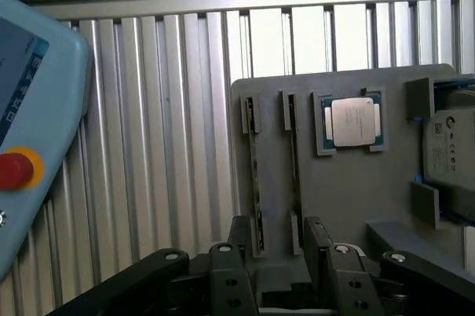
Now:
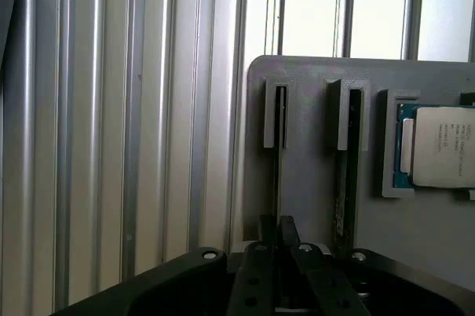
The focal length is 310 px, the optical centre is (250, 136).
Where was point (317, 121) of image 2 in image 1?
[277, 114]
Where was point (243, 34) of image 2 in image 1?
[228, 66]
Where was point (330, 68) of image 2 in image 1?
[279, 82]
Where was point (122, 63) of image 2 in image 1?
[156, 90]
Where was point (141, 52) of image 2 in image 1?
[167, 82]
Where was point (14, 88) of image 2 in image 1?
[93, 112]
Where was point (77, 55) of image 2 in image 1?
[129, 88]
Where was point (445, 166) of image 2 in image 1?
[352, 133]
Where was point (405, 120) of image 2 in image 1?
[326, 108]
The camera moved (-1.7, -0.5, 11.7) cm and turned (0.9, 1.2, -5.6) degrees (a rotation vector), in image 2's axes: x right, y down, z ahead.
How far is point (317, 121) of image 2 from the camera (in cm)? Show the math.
Same point in image 1: (277, 114)
Lens distortion: small
Without the rotation = (277, 114) rotated by (-0.9, -1.2, 5.6) degrees = (272, 121)
Parallax in x = 272 - 317 = -45 px
Pixels from centre = 272 - 250 = 22 px
Depth = (focal length × move right - pixels from centre × move ahead) / parallax = (310 × (-1.7) - 22 × 11.7) / (-45) = (-527 - 257.4) / (-45) = -784.4 / (-45) = 17.4 cm
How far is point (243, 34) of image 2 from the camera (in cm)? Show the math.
Same point in image 1: (228, 66)
Lens distortion: small
Without the rotation = (228, 66) rotated by (-0.9, -1.2, 5.6) degrees = (228, 69)
Parallax in y = 69 - 34 = 35 px
Pixels from centre = 69 - 136 = -67 px
Depth = (focal length × move down - pixels from centre × move ahead) / parallax = (310 × (-0.5) - (-67) × 11.7) / 35 = (-155 - (-783.9)) / 35 = 628.9 / 35 = 18.0 cm
